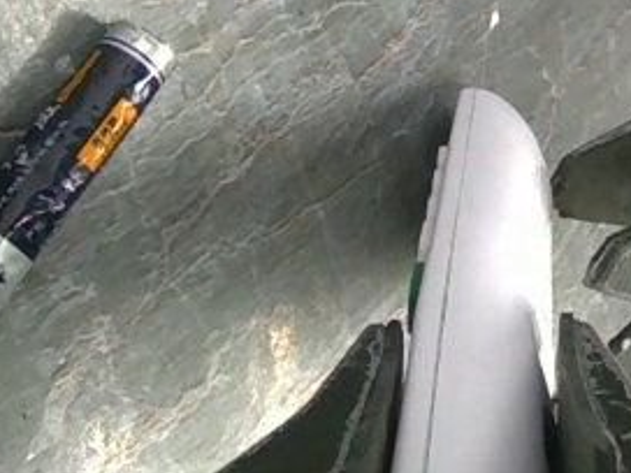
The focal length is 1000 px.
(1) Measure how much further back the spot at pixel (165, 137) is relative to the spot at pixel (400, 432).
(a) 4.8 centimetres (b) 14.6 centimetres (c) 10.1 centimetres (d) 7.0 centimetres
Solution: a
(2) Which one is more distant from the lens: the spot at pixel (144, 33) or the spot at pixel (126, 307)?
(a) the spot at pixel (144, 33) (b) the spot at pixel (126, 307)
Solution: b
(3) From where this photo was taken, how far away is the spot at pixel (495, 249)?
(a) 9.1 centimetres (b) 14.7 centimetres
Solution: b
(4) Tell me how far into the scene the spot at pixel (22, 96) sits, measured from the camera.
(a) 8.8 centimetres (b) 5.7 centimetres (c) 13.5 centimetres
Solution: c
